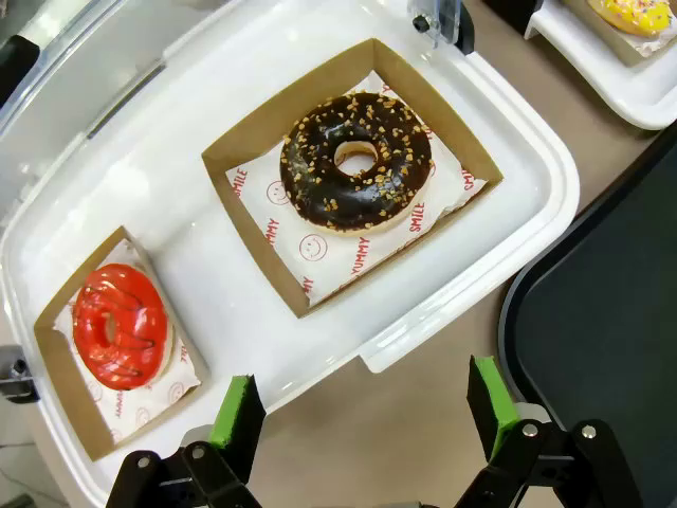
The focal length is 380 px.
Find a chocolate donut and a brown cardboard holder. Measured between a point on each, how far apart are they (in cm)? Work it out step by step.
Chocolate donut: at (372, 124), depth ≈ 21.7 cm
Brown cardboard holder: at (252, 138), depth ≈ 24.4 cm
Gap across the image ≈ 7.8 cm
Depth gap = 24.4 − 21.7 = 2.7 cm
Total distance = √(gap across the image² + depth gap²) = √(7.8² + 2.7²) = 8.3 cm
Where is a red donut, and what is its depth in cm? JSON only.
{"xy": [119, 301], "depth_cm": 23.4}
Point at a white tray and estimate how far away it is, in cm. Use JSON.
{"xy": [138, 177], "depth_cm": 28.8}
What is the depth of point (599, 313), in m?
0.211
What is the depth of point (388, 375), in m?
0.233
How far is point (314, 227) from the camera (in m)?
0.226
